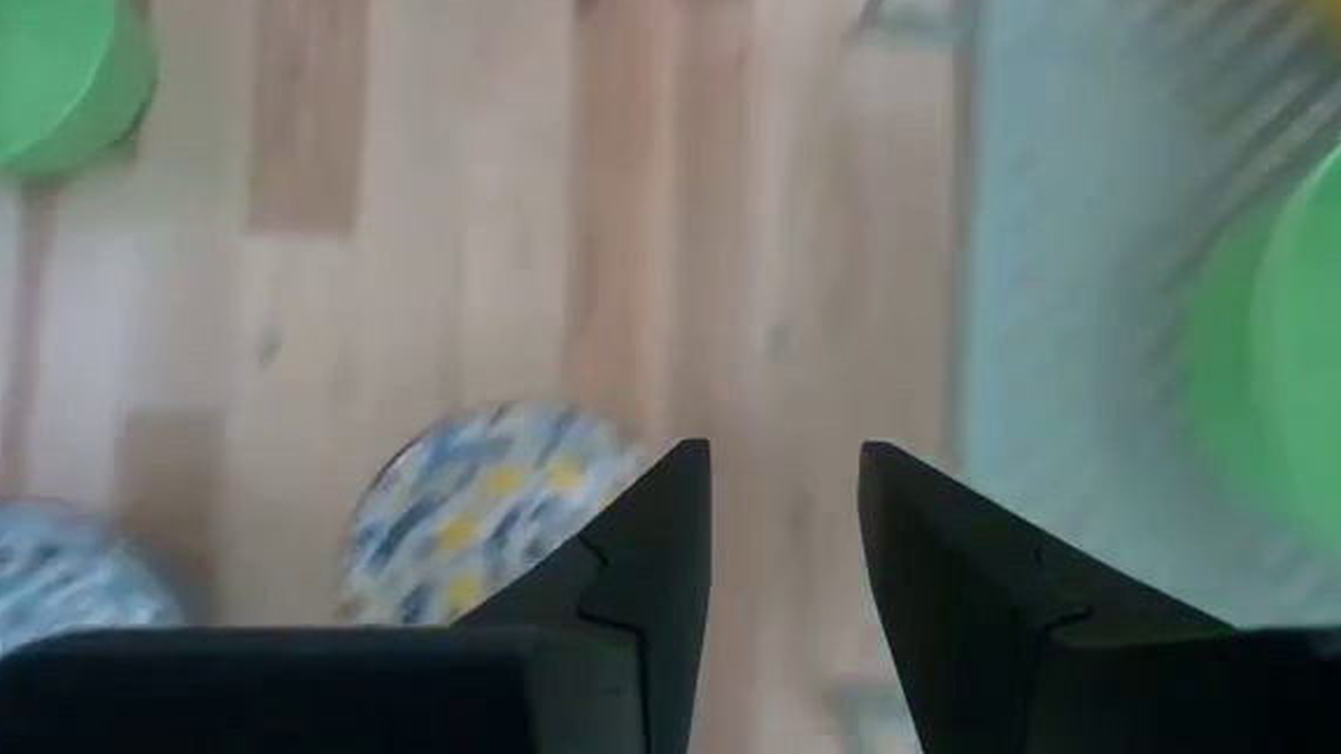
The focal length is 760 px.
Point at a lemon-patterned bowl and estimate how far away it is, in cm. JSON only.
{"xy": [501, 482], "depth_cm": 30.1}
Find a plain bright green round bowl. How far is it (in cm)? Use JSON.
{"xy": [61, 63], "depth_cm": 31.2}
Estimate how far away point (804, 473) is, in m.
0.329
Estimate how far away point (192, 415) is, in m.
0.307
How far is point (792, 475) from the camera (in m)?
0.329
